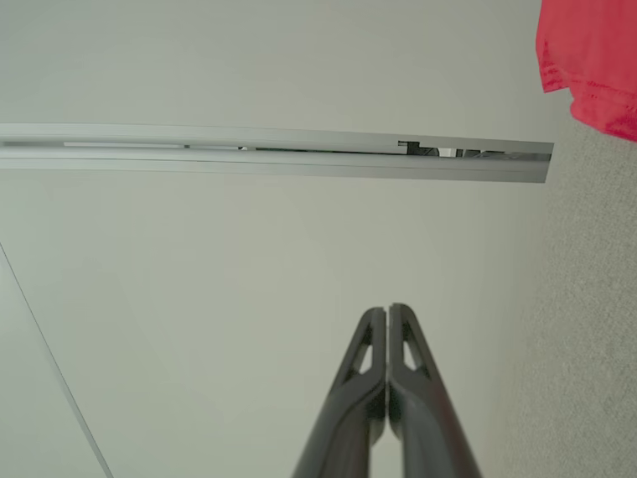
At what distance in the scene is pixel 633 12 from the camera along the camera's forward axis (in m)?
0.15

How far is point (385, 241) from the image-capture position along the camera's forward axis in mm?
616

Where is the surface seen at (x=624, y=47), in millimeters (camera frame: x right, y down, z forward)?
(125, -79, 151)

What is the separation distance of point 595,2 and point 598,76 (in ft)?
0.13

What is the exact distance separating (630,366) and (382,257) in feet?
1.42

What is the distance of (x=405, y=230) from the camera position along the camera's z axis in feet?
1.99

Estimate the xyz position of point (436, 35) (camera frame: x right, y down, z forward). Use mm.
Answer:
(144, -251, 495)

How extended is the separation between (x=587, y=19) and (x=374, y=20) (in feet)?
1.18

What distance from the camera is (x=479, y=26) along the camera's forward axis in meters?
0.48

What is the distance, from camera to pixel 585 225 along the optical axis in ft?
0.88

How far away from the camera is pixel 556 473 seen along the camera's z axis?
0.30 metres

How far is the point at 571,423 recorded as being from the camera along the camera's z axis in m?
0.27

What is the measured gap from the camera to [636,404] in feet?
0.64

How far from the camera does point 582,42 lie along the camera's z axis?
0.19m

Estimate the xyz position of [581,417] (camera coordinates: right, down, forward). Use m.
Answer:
(0.181, 0.124, 0.258)
